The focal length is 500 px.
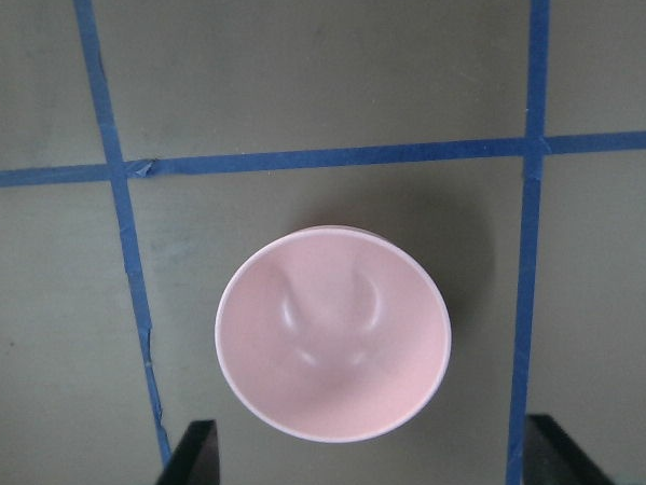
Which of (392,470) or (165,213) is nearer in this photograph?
(165,213)

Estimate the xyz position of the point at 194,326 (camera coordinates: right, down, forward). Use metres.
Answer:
(-0.081, 0.053, 0.317)

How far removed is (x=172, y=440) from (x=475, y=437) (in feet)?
0.672

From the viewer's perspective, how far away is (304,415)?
0.279m

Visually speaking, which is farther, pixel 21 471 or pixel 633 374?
pixel 21 471

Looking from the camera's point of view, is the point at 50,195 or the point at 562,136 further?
the point at 50,195

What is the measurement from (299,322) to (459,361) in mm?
104

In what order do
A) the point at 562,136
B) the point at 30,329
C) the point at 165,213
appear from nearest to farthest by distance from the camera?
the point at 562,136 < the point at 165,213 < the point at 30,329

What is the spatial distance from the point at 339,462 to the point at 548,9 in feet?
0.989

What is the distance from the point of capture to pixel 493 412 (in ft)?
1.054

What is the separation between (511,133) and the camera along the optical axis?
26.9cm

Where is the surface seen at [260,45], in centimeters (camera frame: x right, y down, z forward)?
(-3.3, -10.3, 26.4)

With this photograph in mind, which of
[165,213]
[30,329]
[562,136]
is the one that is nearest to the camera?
[562,136]

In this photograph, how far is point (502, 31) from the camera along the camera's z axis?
0.836 ft

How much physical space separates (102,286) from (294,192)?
13.5cm

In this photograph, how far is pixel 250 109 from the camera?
0.274 meters

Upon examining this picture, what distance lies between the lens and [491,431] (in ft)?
1.068

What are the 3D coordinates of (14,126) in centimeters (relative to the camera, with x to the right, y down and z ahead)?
(-17.5, -6.6, 28.5)

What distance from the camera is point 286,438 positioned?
0.338 m

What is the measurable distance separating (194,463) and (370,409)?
17.4 centimetres

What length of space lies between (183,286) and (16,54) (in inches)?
6.15

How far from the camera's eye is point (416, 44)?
0.259 metres

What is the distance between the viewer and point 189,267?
0.305 m
